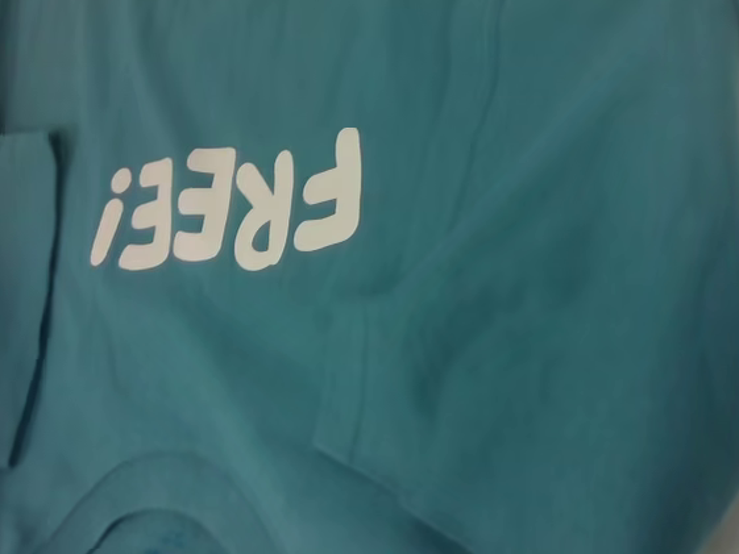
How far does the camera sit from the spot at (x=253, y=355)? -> The spot at (x=253, y=355) sits 12.9 inches from the camera.
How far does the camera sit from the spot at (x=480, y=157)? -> The spot at (x=480, y=157) sits 10.9 inches from the camera.
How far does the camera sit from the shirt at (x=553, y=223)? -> The shirt at (x=553, y=223) sits 9.8 inches from the camera.
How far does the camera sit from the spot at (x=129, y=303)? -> The spot at (x=129, y=303) sits 15.4 inches from the camera.
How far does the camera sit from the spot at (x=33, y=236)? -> The spot at (x=33, y=236) sits 18.1 inches from the camera.
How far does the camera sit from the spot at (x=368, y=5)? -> The spot at (x=368, y=5) sits 12.9 inches from the camera.
